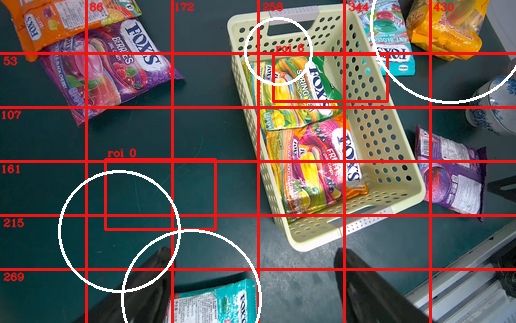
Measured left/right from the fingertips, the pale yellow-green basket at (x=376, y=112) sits nineteen centimetres right.
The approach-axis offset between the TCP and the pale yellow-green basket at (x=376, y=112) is twenty-two centimetres.
